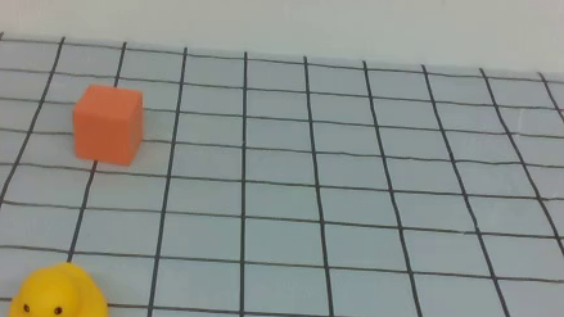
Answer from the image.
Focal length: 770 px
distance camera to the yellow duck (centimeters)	36
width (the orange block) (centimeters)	4
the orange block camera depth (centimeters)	50
